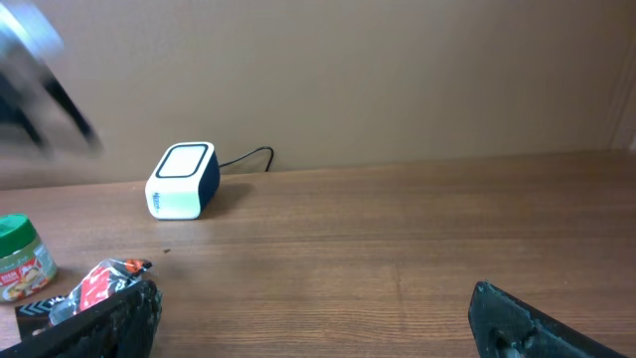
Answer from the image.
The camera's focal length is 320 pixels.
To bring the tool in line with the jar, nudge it left.
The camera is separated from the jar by 37.1 centimetres.
